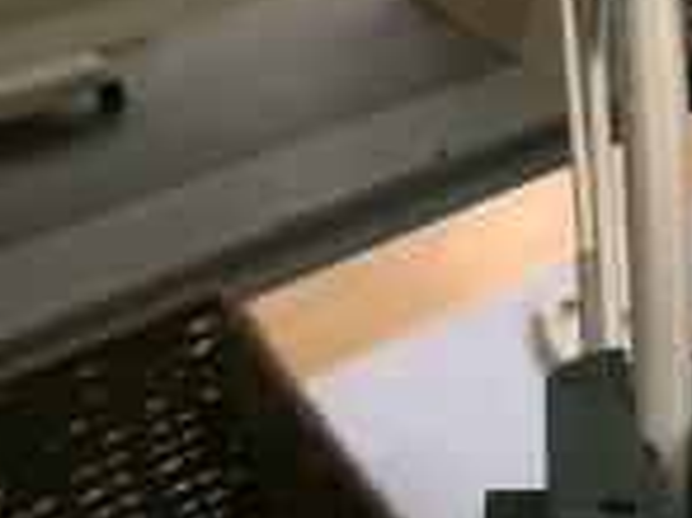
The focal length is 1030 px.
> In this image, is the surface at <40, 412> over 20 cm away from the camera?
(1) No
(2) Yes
2
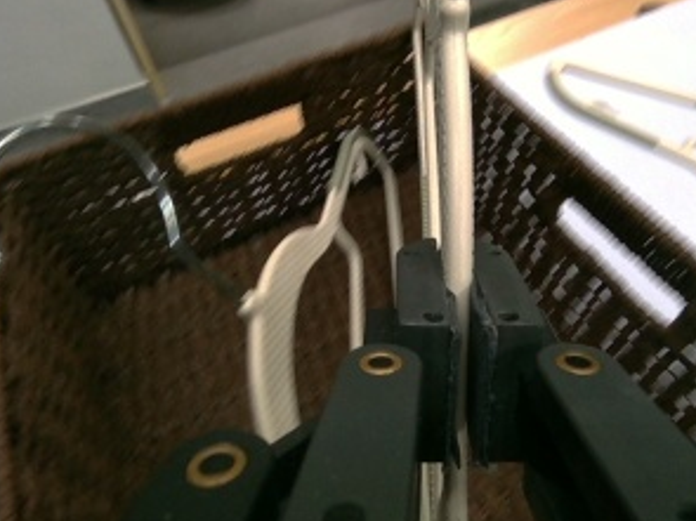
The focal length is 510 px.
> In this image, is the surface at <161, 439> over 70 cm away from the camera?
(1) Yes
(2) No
2
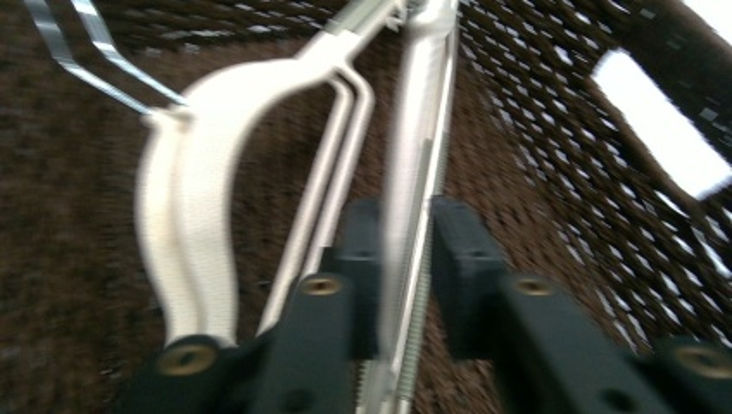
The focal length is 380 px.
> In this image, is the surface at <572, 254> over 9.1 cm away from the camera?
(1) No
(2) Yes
2
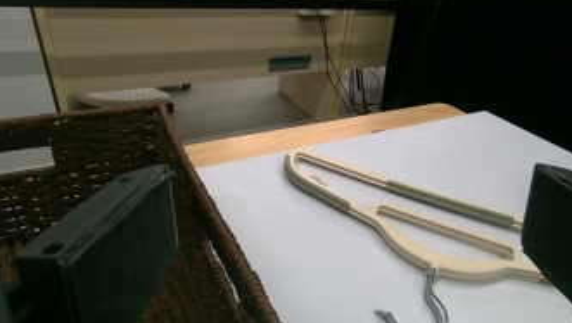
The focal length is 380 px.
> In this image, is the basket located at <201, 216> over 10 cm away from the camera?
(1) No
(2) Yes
2
